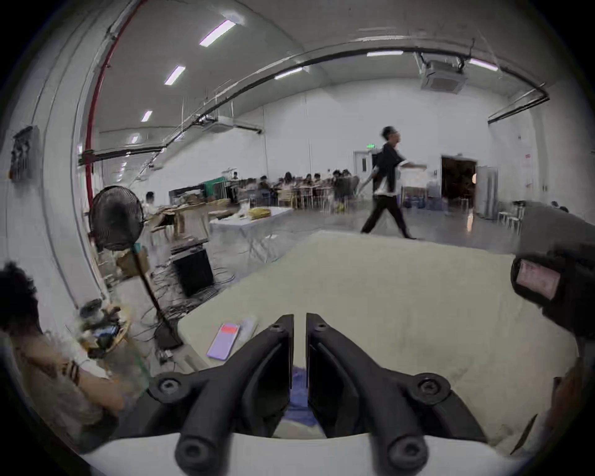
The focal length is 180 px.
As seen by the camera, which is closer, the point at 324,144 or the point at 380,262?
the point at 380,262

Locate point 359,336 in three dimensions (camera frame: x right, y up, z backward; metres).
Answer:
(0.211, -0.334, -0.517)

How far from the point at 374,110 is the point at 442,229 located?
5252 mm

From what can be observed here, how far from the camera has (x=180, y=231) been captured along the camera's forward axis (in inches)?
132.44

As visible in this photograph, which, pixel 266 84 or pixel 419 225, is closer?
pixel 419 225

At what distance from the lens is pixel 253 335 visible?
0.56 m

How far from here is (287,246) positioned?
2.69 m

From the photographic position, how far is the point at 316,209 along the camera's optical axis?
560.2 centimetres

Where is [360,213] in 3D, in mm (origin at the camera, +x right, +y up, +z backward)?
(1771, 704, -4774)

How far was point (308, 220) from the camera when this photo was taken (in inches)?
166.40

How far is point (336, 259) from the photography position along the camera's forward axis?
1094 mm

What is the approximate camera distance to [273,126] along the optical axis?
24.890 feet

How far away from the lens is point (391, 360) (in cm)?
40.0

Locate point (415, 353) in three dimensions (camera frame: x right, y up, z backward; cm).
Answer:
(37.1, -36.3, -39.9)

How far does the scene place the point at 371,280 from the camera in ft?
2.72

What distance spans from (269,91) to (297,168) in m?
3.93

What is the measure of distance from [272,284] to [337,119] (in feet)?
24.76

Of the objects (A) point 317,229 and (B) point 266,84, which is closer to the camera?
(A) point 317,229

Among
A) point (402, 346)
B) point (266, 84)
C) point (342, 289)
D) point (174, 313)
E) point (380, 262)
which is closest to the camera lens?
point (402, 346)

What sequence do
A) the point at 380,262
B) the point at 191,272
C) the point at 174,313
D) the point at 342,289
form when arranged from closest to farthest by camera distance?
1. the point at 342,289
2. the point at 380,262
3. the point at 174,313
4. the point at 191,272

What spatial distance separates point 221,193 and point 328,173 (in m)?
5.16

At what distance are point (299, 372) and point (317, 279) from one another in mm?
531

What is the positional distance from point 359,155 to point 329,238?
625.4 centimetres
